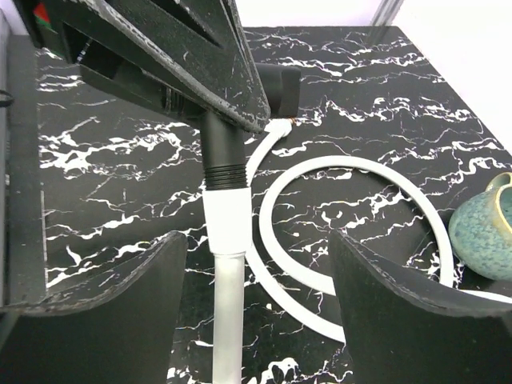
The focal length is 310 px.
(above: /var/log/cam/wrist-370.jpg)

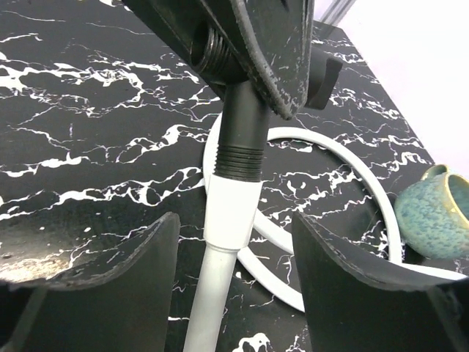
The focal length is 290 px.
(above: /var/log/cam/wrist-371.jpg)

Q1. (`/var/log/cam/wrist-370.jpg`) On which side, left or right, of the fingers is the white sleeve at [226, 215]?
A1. left

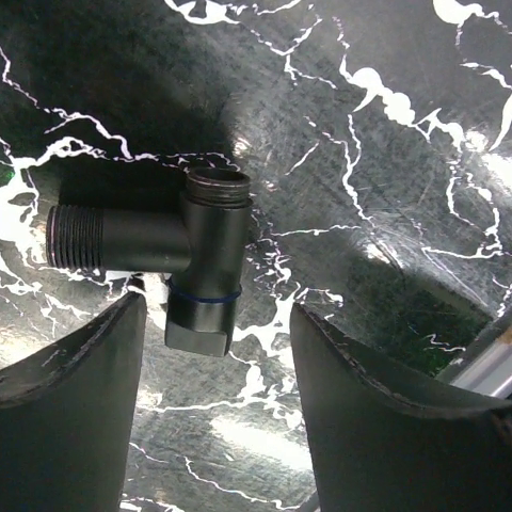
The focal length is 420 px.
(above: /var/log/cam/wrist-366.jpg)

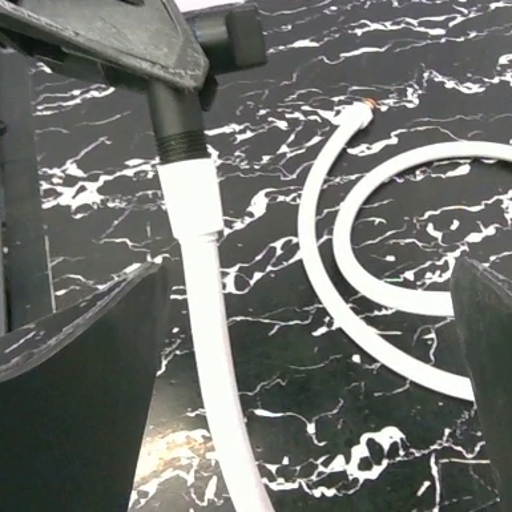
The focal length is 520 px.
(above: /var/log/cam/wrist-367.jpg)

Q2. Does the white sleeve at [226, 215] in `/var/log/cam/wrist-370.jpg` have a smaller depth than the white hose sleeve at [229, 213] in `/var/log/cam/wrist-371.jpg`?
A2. no

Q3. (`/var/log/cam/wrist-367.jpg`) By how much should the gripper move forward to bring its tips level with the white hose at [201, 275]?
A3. 2.7 cm

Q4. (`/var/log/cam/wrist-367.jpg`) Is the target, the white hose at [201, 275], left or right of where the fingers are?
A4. left

